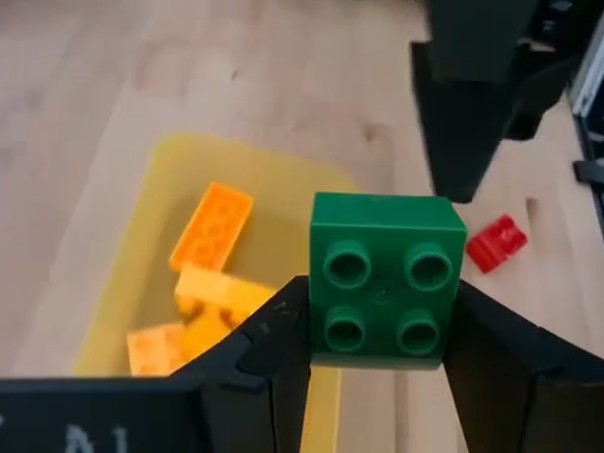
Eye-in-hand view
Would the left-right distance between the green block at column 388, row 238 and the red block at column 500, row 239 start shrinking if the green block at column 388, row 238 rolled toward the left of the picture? no
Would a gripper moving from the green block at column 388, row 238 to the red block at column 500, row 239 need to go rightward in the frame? yes
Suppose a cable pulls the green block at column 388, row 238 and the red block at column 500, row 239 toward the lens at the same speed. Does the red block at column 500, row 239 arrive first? no
